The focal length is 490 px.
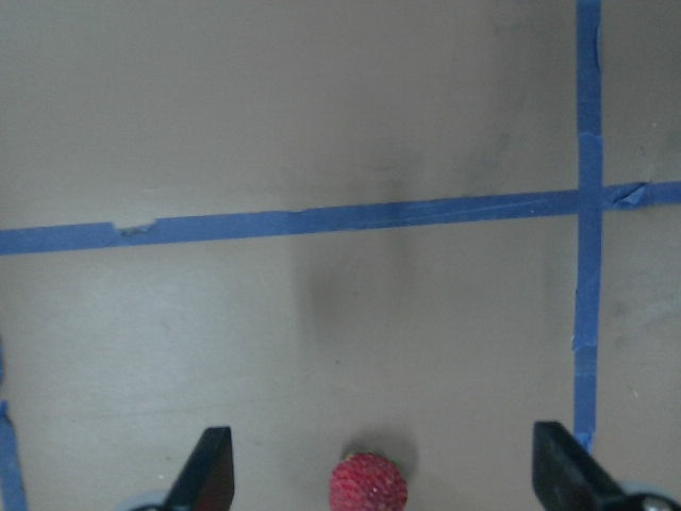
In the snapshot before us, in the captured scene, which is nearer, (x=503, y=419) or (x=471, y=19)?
(x=471, y=19)

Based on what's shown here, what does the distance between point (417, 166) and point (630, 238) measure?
9.4 cm

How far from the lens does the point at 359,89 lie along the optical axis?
7.53 inches

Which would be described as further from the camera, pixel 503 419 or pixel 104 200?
pixel 503 419

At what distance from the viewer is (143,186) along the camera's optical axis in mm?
192

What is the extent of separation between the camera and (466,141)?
0.643 feet

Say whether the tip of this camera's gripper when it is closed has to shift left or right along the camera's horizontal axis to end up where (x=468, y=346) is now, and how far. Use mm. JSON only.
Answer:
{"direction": "right", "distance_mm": 41}

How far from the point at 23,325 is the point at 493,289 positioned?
0.622 ft

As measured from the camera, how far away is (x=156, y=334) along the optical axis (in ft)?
0.653

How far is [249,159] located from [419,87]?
7.2cm

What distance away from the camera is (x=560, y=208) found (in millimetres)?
201

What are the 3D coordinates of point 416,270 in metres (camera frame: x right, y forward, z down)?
(0.030, 0.201, 0.006)

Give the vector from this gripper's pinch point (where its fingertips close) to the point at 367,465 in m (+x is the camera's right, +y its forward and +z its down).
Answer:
(-0.002, 0.036, 0.025)

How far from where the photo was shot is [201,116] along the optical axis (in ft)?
0.622

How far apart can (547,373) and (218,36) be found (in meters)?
0.190

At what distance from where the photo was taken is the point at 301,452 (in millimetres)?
209

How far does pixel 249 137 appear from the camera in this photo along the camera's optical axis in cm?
19.1

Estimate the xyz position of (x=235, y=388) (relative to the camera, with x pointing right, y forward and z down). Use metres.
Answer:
(-0.044, 0.204, 0.054)

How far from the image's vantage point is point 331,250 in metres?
0.199

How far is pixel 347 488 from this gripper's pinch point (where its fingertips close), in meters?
0.046

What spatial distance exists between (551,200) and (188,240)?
0.481 ft

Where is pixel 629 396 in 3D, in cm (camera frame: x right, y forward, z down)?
(12.5, 21.3, 6.0)

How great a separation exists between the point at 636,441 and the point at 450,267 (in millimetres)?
115

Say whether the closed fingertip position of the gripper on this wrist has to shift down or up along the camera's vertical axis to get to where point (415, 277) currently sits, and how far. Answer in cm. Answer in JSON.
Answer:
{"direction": "up", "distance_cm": 5.0}
